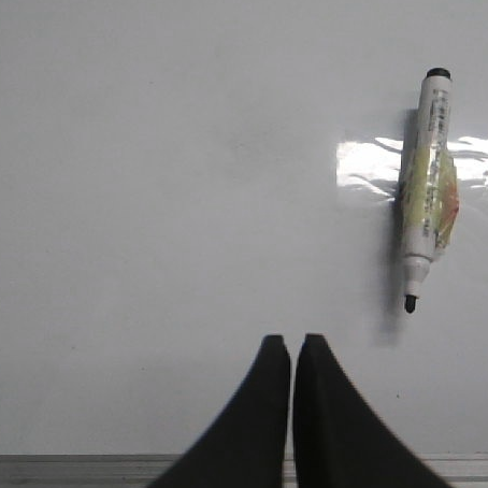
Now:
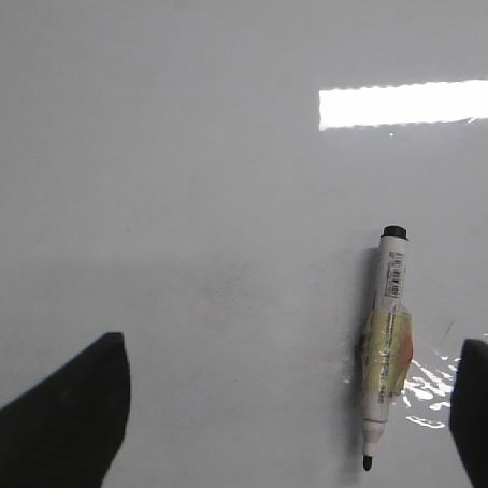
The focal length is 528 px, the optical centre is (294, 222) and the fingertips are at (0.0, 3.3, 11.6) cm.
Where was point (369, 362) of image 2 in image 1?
[411, 198]
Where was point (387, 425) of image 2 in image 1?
[432, 268]
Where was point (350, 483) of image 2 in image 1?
[388, 344]
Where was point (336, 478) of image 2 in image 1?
[372, 337]
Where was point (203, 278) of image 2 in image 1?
[228, 132]
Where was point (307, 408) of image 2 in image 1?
[339, 263]
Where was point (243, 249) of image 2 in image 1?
[271, 105]
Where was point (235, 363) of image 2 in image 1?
[260, 214]
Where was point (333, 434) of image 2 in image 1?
[369, 291]
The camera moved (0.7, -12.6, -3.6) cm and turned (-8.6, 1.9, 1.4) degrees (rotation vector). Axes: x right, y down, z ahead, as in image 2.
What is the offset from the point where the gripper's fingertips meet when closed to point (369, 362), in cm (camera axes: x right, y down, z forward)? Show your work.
Same point in image 1: (411, 198)
Lens distortion: small
Corrected for the turn = (411, 198) rotated by (8.6, -1.9, -1.4) degrees = (393, 115)
Parallax in y = 115 - 362 = -247 px
Pixels from centre = 115 - 222 = -107 px
Depth = (focal length · move down - pixels from centre · move ahead) / parallax = (528 · (-12.6) - (-107) · (-3.6)) / (-247) = (-6652.8 - 385.2) / (-247) = -7038 / (-247) = 28.5 cm
Right of the camera = (x - centre x) · depth / focal length = (369 - 294) · 28.5 / 528 = 4.0 cm
Down from the camera = (y - centre y) · depth / focal length = (362 - 222) · 28.5 / 528 = 7.6 cm
Offset = (right, down, depth) - fingertips = (4.0, 7.6, 28.5) - (0.0, 3.3, 11.6) = (4.0, 4.3, 16.9) cm
If I closed now, would that point be between the fingertips? no
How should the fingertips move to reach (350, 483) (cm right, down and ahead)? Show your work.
Same point in image 1: (388, 344)
Lens distortion: small
Corrected for the turn = (388, 344) rotated by (8.6, -1.9, -1.4) degrees = (370, 260)
Parallax in y = 260 - 483 = -223 px
Pixels from centre = 260 - 222 = 38 px
Depth = (focal length · move down - pixels from centre · move ahead) / parallax = (528 · (-12.6) - 38 · (-3.6)) / (-223) = (-6652.8 - (-136.8)) / (-223) = -6516 / (-223) = 29.2 cm
Right of the camera ≈ 3.1 cm
Down from the camera ≈ 14.2 cm
Offset = (right, down, depth) - fingertips = (3.1, 14.2, 29.2) - (0.0, 3.3, 11.6) = (3.1, 10.9, 17.6) cm
If I closed now, would that point be between the fingertips? no
